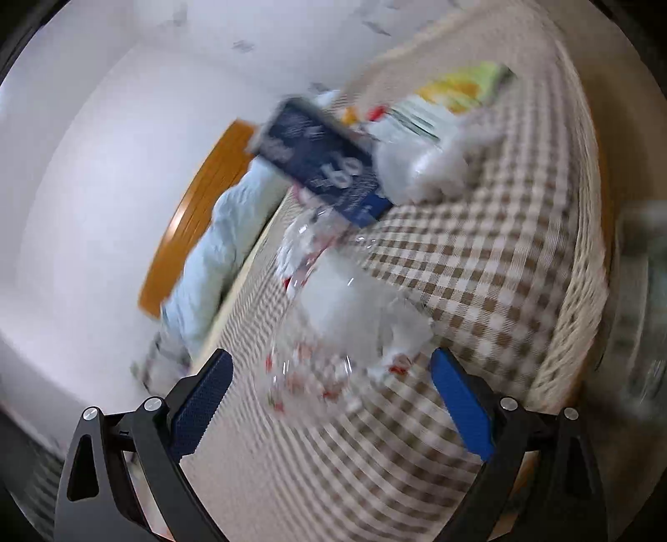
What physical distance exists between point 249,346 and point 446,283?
37.8 centimetres

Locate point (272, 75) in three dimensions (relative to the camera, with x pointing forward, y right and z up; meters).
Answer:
(1.618, -0.486, 1.734)

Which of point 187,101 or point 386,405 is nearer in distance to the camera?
point 386,405

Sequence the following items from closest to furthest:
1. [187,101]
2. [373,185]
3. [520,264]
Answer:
[520,264] < [373,185] < [187,101]

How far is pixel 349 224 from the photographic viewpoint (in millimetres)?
257

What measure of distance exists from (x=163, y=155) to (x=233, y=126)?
0.637 metres

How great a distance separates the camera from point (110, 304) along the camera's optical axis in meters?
1.601

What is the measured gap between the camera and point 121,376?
4.543ft

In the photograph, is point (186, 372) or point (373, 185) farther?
point (186, 372)

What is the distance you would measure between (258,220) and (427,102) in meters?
0.840

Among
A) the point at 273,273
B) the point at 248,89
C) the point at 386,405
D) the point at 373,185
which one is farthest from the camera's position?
the point at 248,89

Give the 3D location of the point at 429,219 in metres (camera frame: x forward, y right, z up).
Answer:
(0.179, 0.074, 0.046)

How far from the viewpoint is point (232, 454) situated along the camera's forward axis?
0.284 metres

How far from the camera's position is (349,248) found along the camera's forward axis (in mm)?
264

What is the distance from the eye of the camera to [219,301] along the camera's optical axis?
1.162 meters

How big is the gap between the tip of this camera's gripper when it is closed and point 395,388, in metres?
0.050

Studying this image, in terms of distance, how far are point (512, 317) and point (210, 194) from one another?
2.080 m

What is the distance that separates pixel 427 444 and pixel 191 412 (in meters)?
0.111

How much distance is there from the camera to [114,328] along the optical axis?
1630 mm

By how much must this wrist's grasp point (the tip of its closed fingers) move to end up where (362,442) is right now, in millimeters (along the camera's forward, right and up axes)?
(5, 21, -66)

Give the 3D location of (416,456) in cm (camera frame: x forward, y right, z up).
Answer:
(10.7, 4.5, -9.3)

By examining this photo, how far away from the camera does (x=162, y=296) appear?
1.745 m

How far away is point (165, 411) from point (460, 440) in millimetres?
127

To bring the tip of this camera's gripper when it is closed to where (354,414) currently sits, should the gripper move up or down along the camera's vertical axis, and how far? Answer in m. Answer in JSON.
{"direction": "down", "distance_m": 0.054}

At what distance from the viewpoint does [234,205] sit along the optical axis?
0.907m

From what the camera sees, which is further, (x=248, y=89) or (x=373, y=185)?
(x=248, y=89)

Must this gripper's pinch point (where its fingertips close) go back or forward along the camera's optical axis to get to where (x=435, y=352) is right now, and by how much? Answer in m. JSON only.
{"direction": "back", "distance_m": 0.023}
